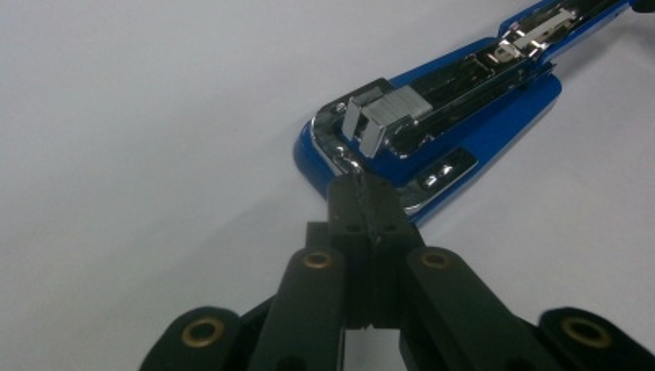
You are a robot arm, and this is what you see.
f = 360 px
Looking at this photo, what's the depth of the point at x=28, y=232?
0.112 m
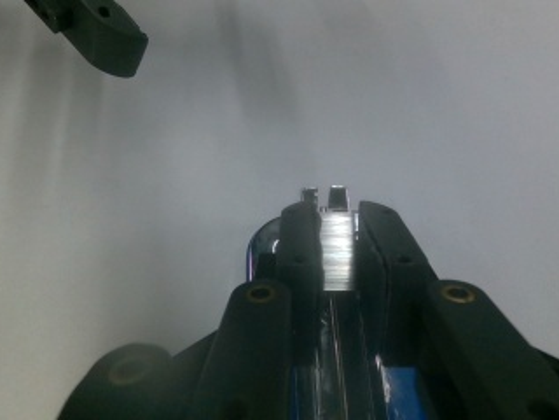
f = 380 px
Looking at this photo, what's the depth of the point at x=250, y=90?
0.198 m
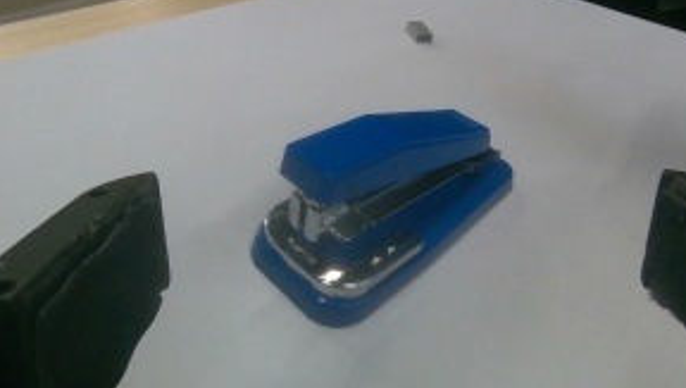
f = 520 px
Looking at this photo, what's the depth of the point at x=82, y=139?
0.260 m
